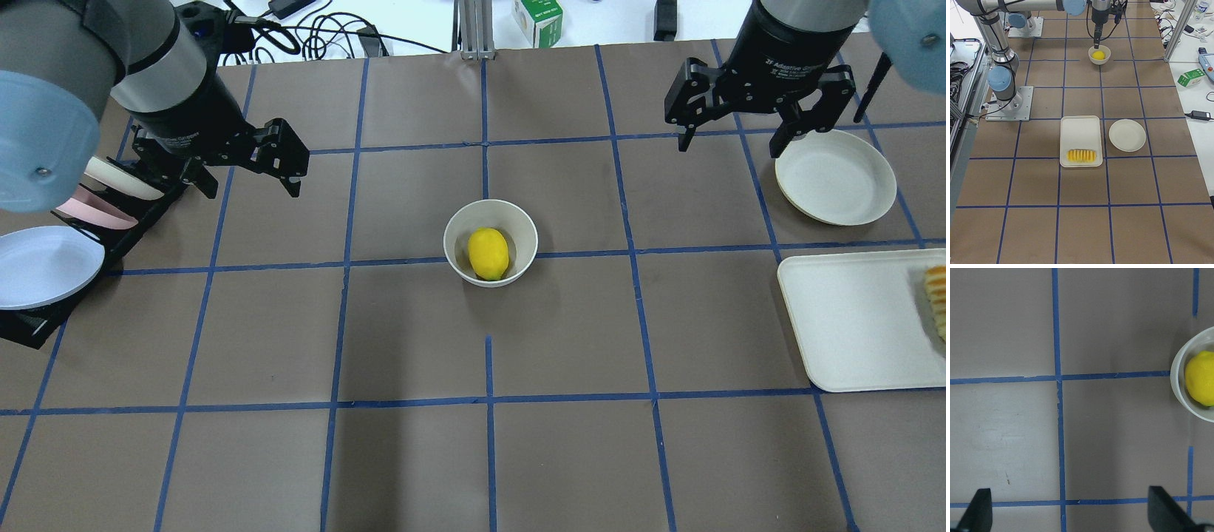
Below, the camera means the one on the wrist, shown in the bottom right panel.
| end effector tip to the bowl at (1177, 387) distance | 309 millimeters |
